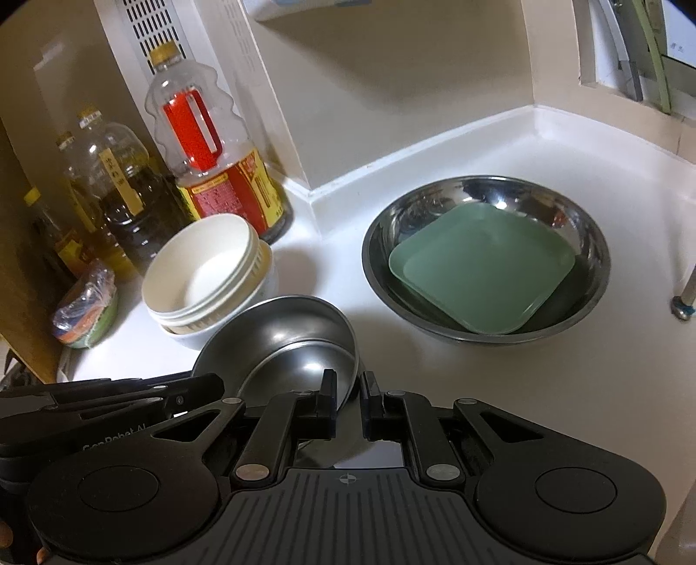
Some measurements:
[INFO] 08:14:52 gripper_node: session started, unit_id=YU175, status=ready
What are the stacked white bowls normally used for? They are normally used for holding and serving food.
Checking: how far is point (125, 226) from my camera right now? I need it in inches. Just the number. 14.5
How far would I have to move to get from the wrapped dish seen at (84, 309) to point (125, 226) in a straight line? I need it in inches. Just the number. 5.1
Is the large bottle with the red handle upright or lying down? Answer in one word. Upright
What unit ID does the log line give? The log line gives the unit ID as YU175.
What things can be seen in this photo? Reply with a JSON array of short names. ["black robot gripper", "metal bowl held by the gripper", "wide metal basin", "green tray", "stack of white bowls", "large clear bottle with red handle", "bottles with yellow caps", "small bowl covered in plastic wrap", "white countertop"]
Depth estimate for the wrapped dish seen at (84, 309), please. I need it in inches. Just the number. 13.4
